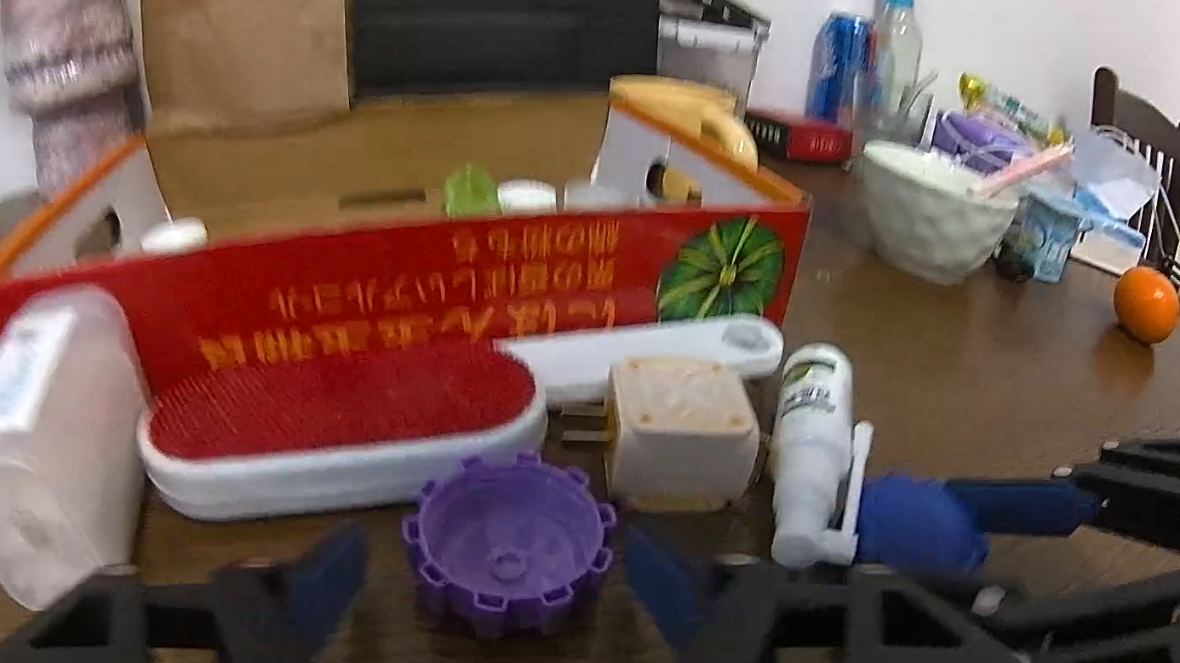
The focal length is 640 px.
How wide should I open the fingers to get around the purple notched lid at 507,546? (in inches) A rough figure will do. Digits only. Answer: 2
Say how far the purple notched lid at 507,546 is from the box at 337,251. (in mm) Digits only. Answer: 109
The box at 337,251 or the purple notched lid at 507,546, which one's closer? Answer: purple notched lid
